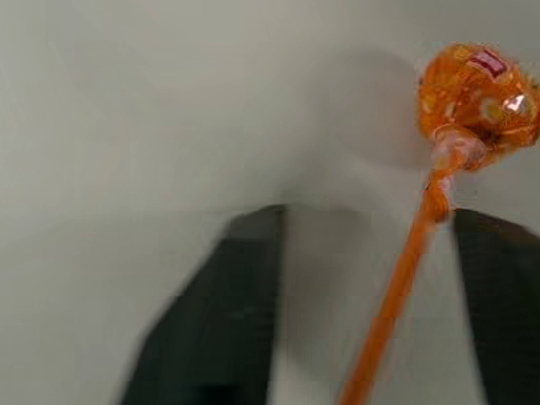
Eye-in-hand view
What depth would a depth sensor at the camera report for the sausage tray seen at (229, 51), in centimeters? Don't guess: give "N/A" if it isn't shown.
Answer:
N/A
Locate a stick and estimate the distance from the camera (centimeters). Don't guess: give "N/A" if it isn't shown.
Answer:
(382, 324), 10.0 cm
